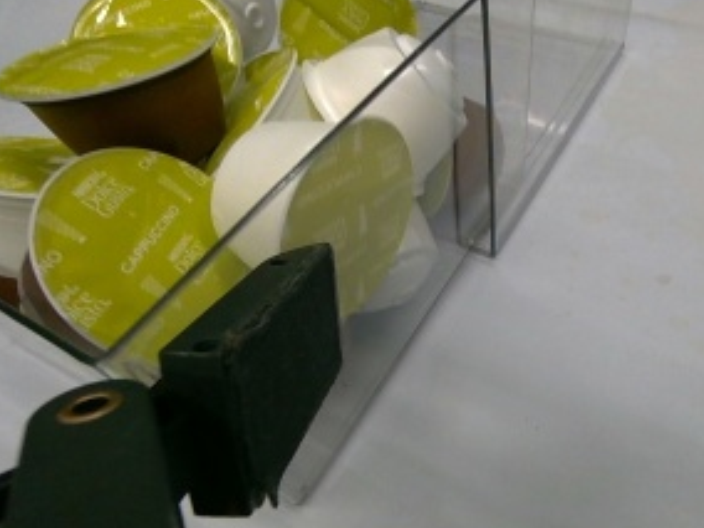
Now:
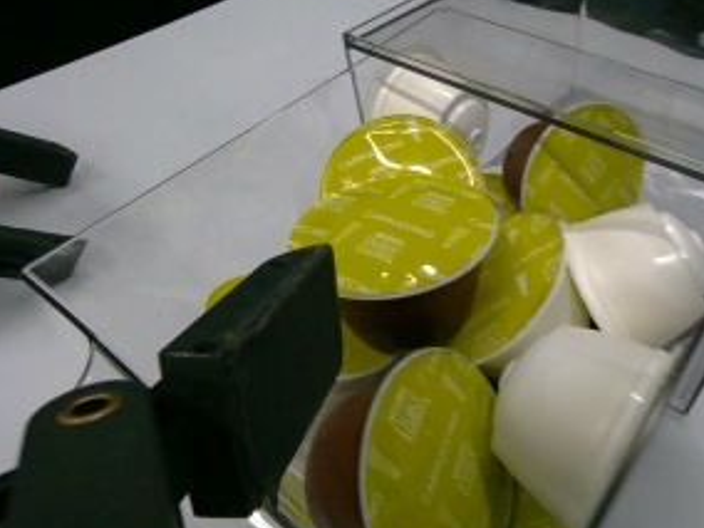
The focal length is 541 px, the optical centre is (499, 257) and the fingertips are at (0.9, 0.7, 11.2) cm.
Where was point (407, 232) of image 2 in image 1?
[118, 51]
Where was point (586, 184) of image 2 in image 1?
[349, 33]
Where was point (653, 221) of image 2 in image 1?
[385, 37]
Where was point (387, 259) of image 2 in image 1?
[89, 70]
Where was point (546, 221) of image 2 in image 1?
[288, 53]
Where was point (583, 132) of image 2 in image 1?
out of view
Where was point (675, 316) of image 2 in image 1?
[422, 126]
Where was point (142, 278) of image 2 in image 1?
out of view
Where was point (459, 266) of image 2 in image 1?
[160, 67]
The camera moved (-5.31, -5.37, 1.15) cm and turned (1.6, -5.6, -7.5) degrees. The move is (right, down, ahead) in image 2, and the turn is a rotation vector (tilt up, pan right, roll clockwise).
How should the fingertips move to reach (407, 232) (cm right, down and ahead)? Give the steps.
Match in image 1: (118, 51)
Lens distortion: small
Without the rotation = (118, 51) rotated by (-1.6, 5.6, 7.5) degrees = (222, 38)
Parallax in y = 38 - 232 = -194 px
Pixels from centre = 38 - 257 = -219 px
Depth = (focal length * move down - pixels from centre * move ahead) / parallax = (541 * (-5.37) - (-219) * 1.15) / (-194) = (-2905.17 - (-251.85)) / (-194) = -2653.32 / (-194) = 13.7 cm
Right of the camera = (x - centre x) * depth / focal length = (407 - 499) * 13.7 / 541 = -2.3 cm
Down from the camera = (y - centre y) * depth / focal length = (232 - 257) * 13.7 / 541 = -0.6 cm
From the fingertips = (right, down, depth) - fingertips = (-2.3, -0.6, 13.7) - (0.9, 0.7, 11.2) = (-3.2, -1.3, 2.5) cm
Is that point where the fingertips would close? no
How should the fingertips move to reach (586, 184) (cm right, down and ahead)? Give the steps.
Match in image 1: (349, 33)
Lens distortion: small
Without the rotation = (349, 33) rotated by (-1.6, 5.6, 7.5) degrees = (434, 41)
Parallax in x = 434 - 586 = -152 px
Pixels from centre = 434 - 499 = -65 px
Depth = (focal length * move right - pixels from centre * move ahead) / parallax = (541 * (-5.31) - (-65) * 1.15) / (-152) = (-2872.71 - (-74.75)) / (-152) = -2797.96 / (-152) = 18.4 cm
Right of the camera = (x - centre x) * depth / focal length = (586 - 499) * 18.4 / 541 = 3.0 cm
Down from the camera = (y - centre y) * depth / focal length = (184 - 257) * 18.4 / 541 = -2.5 cm
From the fingertips = (right, down, depth) - fingertips = (3.0, -2.5, 18.4) - (0.9, 0.7, 11.2) = (2.1, -3.2, 7.2) cm
Is that point where the fingertips would close? no
